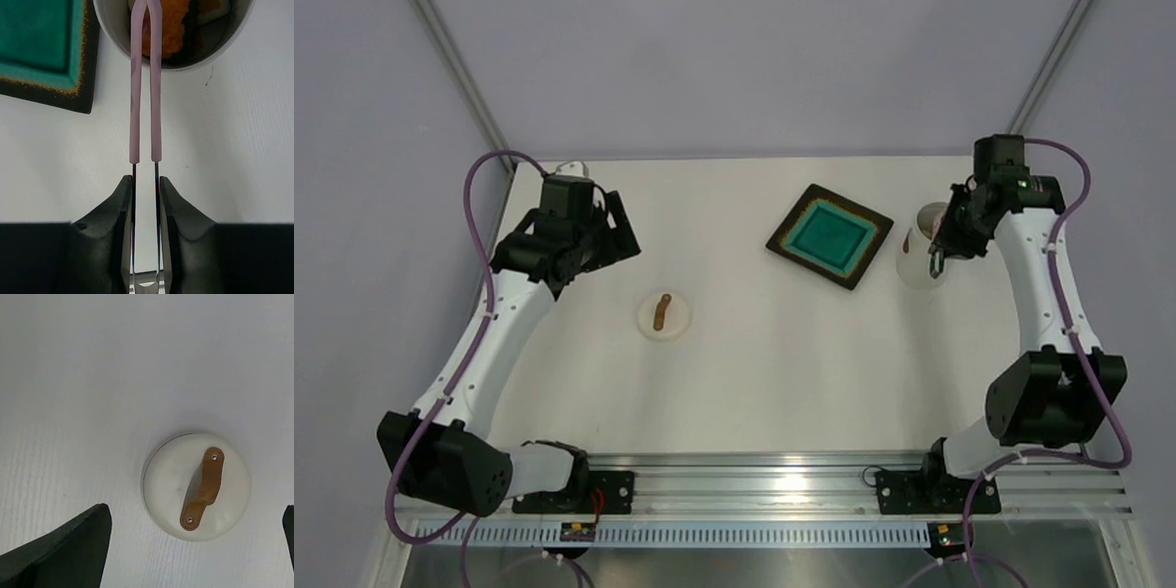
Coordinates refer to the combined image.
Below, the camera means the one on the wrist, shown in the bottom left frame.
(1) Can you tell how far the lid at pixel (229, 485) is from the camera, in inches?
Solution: Roughly 13.8 in
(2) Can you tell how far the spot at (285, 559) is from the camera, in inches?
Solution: Roughly 14.7 in
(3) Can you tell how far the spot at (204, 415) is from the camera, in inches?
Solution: Roughly 14.4 in
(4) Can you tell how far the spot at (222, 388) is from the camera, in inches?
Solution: Roughly 14.4 in
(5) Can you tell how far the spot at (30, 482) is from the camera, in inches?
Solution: Roughly 13.8 in
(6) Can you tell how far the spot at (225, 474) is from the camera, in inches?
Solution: Roughly 13.8 in
